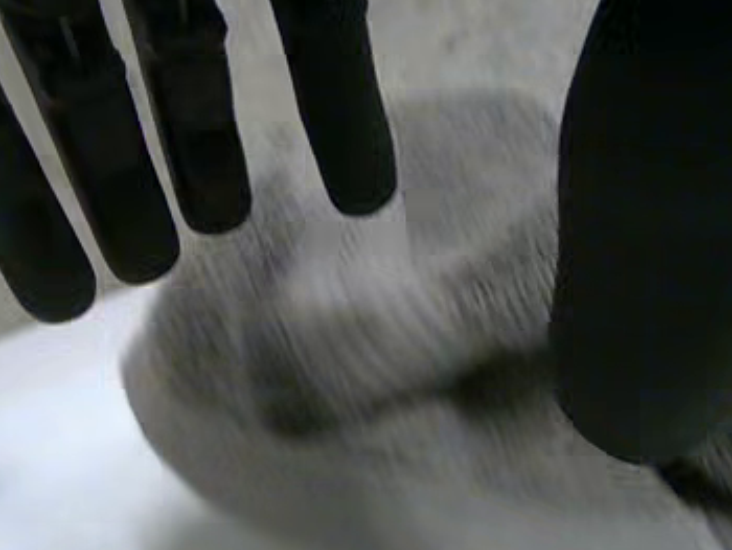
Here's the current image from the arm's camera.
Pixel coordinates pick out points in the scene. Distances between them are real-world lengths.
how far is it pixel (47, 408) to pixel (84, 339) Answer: 12.5 centimeters
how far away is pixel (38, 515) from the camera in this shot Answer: 30.4 centimeters
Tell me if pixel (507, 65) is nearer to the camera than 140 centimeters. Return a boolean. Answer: True
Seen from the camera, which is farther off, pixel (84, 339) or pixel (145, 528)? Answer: Pixel (84, 339)
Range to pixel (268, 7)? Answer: 70.2 centimeters
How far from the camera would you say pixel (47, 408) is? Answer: 42.0 centimeters
